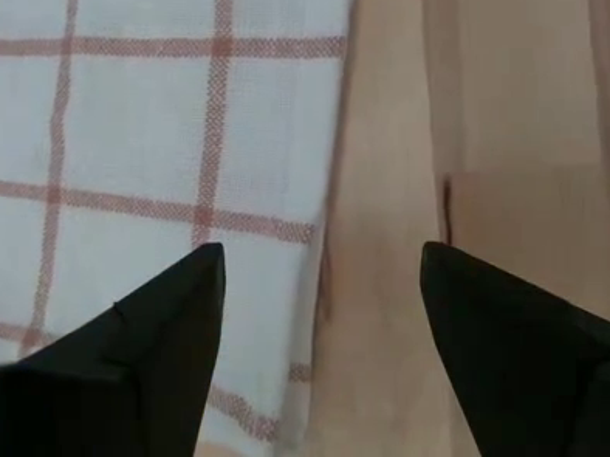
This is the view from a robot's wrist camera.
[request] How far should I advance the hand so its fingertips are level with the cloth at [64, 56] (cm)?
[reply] About 11.6 cm
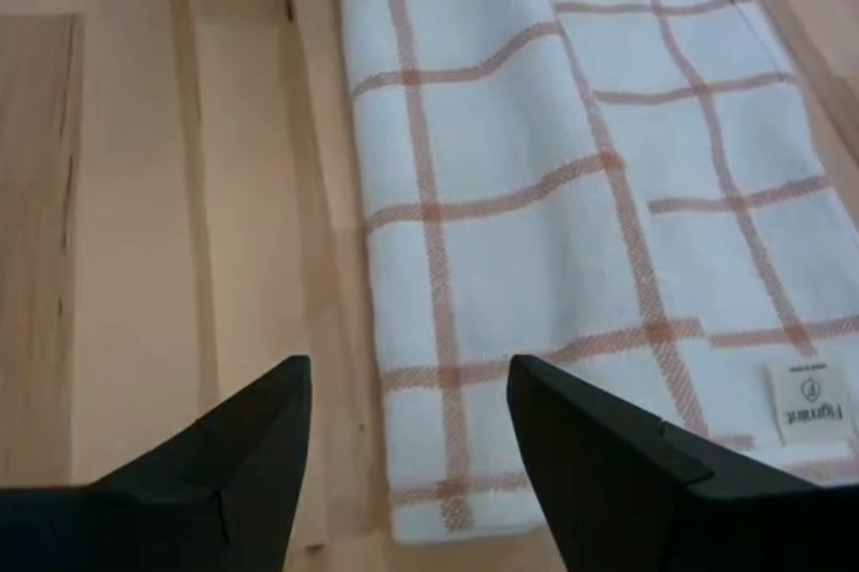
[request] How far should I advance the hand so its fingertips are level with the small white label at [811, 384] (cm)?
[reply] About 7.1 cm
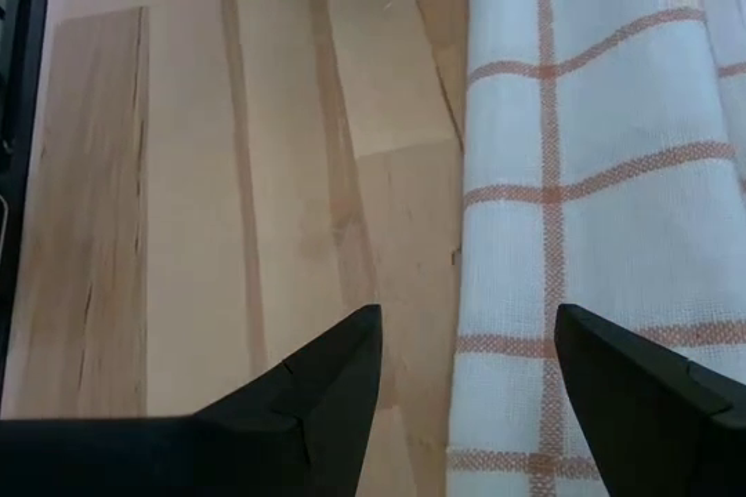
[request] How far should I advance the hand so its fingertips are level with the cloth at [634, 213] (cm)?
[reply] About 6.3 cm
